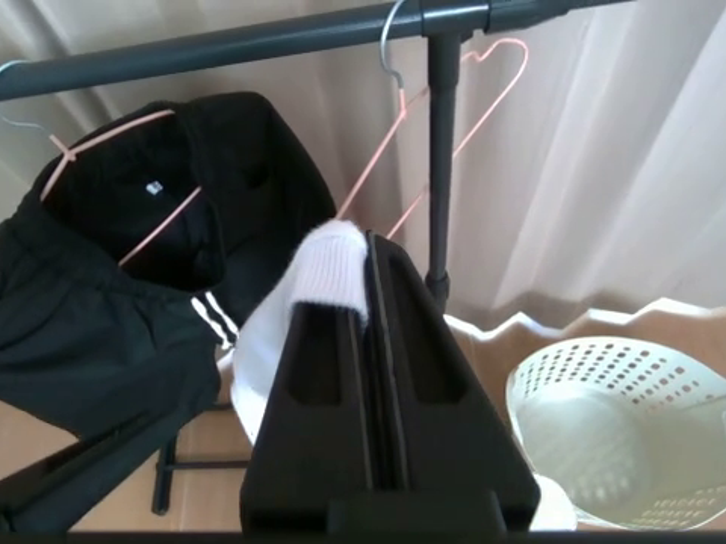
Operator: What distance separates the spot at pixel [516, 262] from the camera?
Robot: Roughly 1.10 meters
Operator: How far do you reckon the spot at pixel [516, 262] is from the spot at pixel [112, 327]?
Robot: Roughly 0.85 meters
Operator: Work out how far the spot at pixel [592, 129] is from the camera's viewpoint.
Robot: Roughly 0.77 meters
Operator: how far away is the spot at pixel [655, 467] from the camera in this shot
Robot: Roughly 1.14 meters
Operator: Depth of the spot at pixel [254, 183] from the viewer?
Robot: Roughly 0.58 meters
